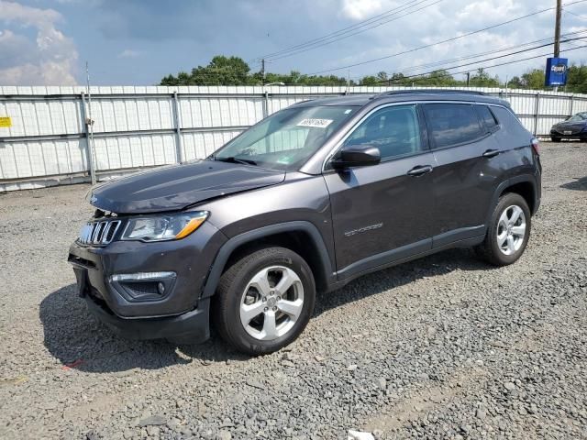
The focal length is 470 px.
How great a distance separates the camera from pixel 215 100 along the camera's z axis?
44.5ft

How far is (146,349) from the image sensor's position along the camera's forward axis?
3.44 meters

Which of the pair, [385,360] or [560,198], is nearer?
[385,360]

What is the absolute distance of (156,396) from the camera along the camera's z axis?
113 inches

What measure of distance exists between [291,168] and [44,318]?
8.12ft

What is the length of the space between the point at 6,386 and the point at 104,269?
1.01 meters

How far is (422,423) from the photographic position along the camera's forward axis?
2555 mm

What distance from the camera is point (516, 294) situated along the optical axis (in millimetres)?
4184

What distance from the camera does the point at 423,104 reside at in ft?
14.0

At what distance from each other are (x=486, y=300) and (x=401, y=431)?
6.57ft

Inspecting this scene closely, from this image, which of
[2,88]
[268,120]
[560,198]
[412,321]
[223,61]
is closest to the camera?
[412,321]

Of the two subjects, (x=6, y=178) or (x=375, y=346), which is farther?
(x=6, y=178)

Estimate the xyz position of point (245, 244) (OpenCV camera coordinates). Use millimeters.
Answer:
(-325, 164, 3166)

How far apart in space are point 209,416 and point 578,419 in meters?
2.01

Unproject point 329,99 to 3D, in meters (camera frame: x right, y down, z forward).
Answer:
(0.34, -1.12, 4.38)

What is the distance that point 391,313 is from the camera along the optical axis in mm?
3918

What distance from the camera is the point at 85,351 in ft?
11.2

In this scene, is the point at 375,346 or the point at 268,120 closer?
the point at 375,346

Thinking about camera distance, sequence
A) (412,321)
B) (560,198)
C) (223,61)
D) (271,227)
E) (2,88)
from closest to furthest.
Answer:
1. (271,227)
2. (412,321)
3. (560,198)
4. (2,88)
5. (223,61)

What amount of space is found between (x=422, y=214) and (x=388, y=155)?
60 cm

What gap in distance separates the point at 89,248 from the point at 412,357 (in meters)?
2.28

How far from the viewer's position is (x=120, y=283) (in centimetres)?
290

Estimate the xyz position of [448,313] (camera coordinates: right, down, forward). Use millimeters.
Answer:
(1279, 774, 3863)
